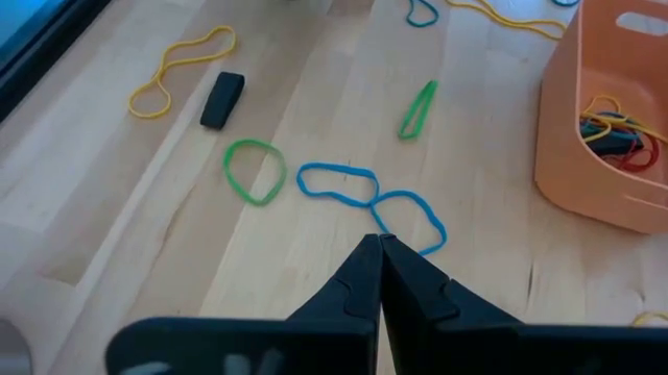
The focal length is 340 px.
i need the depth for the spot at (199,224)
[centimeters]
about 26.8 centimeters
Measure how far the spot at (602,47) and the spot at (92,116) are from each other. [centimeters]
about 49.4 centimeters
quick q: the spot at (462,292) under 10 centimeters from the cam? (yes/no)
yes
